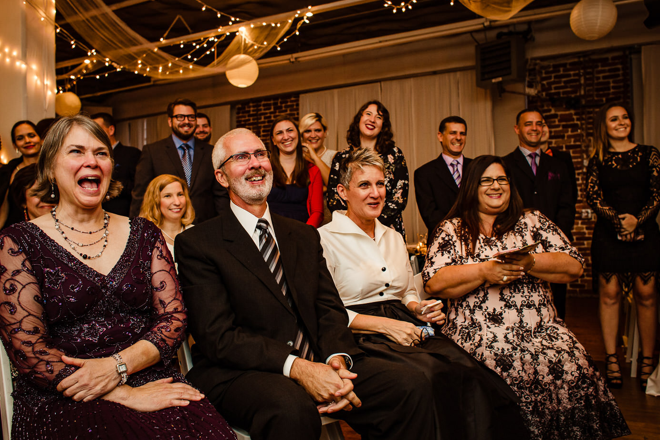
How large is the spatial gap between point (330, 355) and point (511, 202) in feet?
4.26

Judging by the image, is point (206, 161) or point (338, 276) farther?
point (206, 161)

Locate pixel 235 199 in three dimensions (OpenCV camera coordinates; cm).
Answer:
(-38, -8, 206)

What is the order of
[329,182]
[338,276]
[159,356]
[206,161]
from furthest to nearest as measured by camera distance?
[206,161], [329,182], [338,276], [159,356]

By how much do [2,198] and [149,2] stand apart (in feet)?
11.6

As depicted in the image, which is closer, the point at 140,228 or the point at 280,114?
the point at 140,228

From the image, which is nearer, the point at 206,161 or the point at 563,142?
the point at 206,161

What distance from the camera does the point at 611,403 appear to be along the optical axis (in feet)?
7.03

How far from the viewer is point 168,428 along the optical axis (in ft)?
4.69

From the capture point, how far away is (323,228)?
8.23 feet

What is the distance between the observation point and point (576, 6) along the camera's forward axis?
206 inches

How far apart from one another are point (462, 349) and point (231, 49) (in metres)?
4.57

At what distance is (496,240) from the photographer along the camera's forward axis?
2.53 metres

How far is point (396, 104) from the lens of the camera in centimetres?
827

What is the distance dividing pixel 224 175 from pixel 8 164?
2607 millimetres

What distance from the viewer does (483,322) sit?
2.39m

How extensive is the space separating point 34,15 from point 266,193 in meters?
3.70

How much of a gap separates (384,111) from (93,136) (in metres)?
2.31

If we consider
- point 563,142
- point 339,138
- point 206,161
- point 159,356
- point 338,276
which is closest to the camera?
point 159,356

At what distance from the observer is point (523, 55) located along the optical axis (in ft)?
22.4

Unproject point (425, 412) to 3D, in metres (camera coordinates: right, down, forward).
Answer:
(0.32, 0.64, 1.70)

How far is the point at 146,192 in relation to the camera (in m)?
3.47

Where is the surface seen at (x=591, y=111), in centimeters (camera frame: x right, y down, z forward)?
(356, -148, 701)
